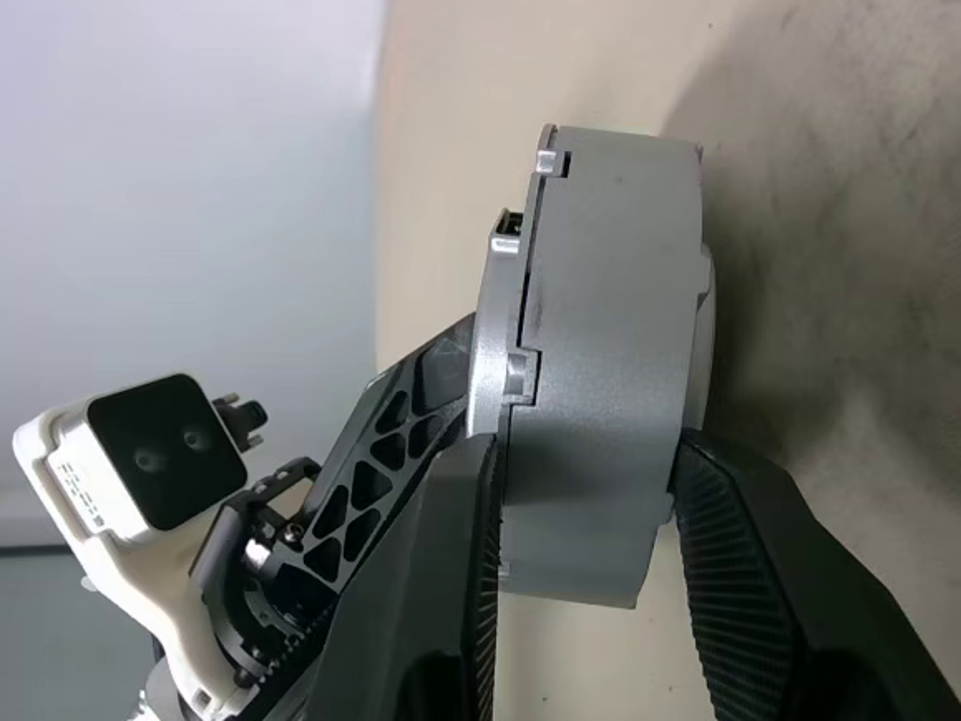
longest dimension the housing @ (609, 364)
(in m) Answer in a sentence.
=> At its longest, the housing @ (609, 364) measures roughly 0.077 m.
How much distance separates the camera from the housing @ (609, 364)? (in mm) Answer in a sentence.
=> From the viewpoint of this photo, the housing @ (609, 364) is 91 mm away.
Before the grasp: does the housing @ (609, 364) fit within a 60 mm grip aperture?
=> yes
